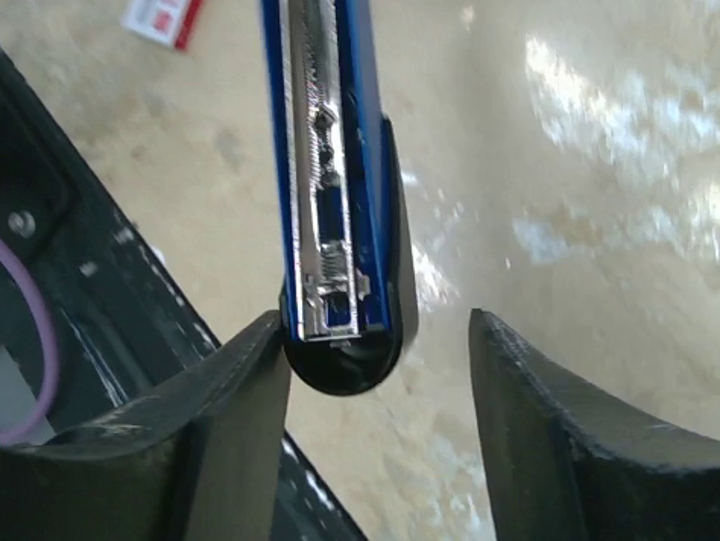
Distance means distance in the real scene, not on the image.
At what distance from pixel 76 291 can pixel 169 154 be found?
0.305 feet

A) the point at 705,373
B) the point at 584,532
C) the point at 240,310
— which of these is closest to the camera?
the point at 584,532

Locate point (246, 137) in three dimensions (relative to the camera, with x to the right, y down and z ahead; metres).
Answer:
(-0.055, -0.065, 0.294)

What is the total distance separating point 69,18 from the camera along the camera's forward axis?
0.36 metres

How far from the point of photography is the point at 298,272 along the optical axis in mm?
122

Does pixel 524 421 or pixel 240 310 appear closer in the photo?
pixel 524 421

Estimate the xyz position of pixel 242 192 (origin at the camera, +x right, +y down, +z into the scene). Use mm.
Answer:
(-57, -38, 294)

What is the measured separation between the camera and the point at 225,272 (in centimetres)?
29.6

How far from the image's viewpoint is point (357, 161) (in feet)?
0.40

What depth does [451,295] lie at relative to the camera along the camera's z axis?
0.801 feet

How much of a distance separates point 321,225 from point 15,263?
0.939ft

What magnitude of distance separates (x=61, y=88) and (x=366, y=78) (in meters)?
0.30

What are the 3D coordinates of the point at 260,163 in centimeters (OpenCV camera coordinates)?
(-4.8, -5.2, 29.0)

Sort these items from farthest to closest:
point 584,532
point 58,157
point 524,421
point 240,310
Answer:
point 58,157 → point 240,310 → point 524,421 → point 584,532

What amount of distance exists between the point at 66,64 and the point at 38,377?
18.2cm

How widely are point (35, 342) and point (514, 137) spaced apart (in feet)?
0.93

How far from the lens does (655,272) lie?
8.28 inches

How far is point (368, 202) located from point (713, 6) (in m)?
0.17

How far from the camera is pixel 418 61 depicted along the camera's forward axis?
0.837ft

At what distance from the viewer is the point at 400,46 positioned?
0.26 metres

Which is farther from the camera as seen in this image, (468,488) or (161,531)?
(468,488)

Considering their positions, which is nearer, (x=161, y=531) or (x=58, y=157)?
(x=161, y=531)

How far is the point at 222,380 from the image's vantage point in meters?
0.10
